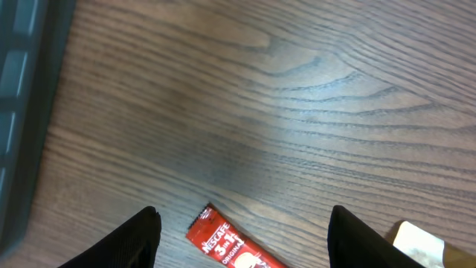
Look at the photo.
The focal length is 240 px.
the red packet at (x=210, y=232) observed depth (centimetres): 19.7
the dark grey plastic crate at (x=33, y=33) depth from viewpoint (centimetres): 14.4
